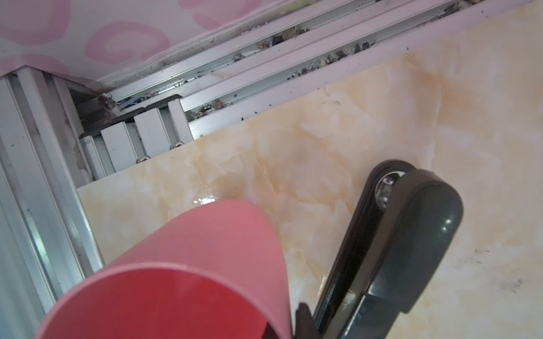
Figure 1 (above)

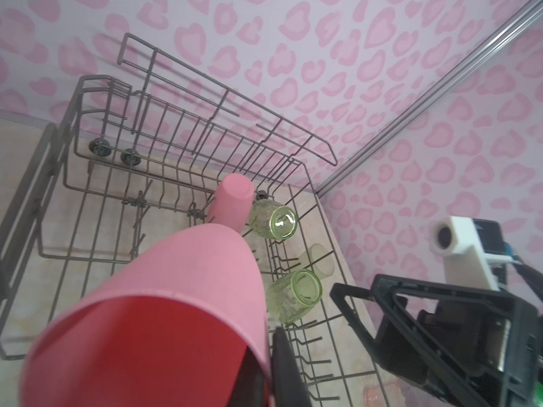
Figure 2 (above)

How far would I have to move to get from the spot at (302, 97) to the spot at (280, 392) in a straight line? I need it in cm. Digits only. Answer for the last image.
61.3
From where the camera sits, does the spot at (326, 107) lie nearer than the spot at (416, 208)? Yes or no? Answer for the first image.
No
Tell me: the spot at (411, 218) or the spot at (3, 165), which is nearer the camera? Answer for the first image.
spot at (411, 218)
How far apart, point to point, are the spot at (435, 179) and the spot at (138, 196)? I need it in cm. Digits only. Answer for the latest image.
77.1
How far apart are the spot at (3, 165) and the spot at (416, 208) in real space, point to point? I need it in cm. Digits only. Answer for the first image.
28.5
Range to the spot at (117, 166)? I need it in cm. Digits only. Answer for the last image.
44.5
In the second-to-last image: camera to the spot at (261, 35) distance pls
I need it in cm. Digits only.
22.1
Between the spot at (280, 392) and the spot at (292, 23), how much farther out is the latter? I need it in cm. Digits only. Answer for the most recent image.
39.5
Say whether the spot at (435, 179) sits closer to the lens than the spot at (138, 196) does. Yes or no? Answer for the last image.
No
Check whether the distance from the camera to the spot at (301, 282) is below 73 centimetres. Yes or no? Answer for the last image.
Yes
